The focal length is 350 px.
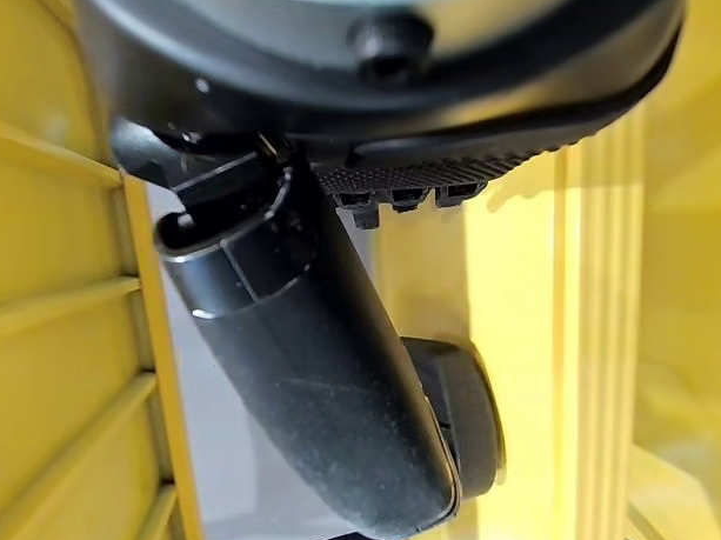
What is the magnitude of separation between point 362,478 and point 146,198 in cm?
55.2

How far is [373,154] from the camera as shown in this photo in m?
0.061

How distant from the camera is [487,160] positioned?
71 mm

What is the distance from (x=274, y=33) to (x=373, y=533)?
9.7 cm

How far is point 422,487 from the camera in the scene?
7.7 centimetres

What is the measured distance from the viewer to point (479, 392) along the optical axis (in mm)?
274

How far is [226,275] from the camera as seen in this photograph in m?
0.052

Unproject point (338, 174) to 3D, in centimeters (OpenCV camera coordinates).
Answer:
(-0.5, -2.0, 7.5)

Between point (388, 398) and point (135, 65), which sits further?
point (388, 398)

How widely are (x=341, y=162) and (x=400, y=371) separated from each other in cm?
4.2

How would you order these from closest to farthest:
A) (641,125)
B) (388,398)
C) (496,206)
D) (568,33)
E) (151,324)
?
(568,33) < (388,398) < (641,125) < (496,206) < (151,324)

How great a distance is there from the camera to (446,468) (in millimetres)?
85

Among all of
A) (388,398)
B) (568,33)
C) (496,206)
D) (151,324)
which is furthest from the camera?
(151,324)

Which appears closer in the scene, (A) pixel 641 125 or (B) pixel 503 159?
(B) pixel 503 159

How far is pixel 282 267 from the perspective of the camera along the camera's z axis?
5.4 cm

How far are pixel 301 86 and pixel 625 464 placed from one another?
0.921ft

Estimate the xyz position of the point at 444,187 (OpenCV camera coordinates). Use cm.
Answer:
(2.6, -2.5, 10.9)

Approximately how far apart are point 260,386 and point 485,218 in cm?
24.7

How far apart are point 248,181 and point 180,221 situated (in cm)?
1.5

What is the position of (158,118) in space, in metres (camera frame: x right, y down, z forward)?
(-0.028, -0.021, 0.050)

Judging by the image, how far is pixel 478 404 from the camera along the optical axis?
0.270 metres

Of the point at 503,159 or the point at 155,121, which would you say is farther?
the point at 503,159

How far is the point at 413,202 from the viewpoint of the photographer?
0.429ft
